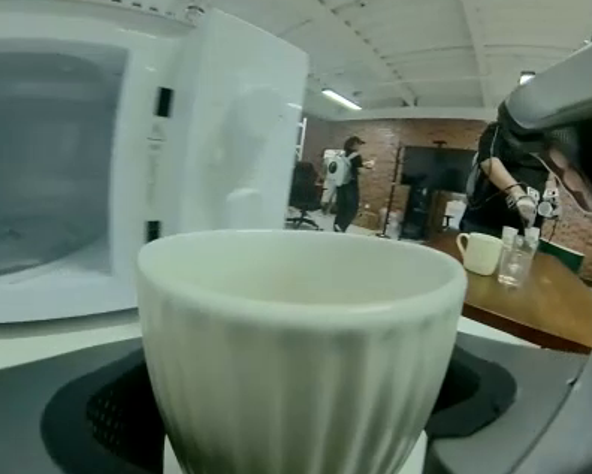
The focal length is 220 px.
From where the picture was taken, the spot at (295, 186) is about 427 centimetres away.
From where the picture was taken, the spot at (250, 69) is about 14 centimetres away.
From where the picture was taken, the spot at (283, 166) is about 18 centimetres away.
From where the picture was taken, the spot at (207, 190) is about 15 centimetres away.
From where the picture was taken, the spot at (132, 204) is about 15 centimetres away.
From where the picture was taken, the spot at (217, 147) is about 14 centimetres away.
